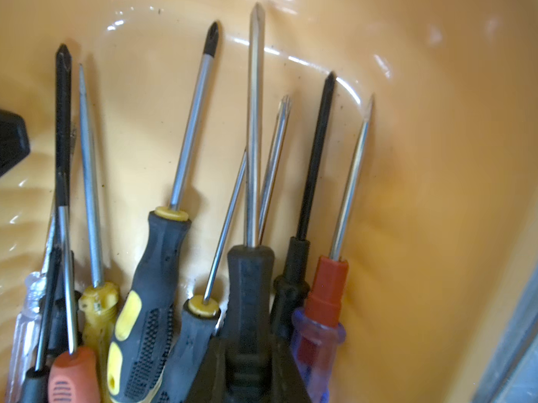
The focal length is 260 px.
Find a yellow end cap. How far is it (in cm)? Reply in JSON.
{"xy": [202, 310], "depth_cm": 11.3}
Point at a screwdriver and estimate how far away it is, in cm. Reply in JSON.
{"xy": [143, 329], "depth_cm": 10.7}
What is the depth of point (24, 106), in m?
0.100
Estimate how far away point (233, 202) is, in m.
0.116
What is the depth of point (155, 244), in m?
0.107
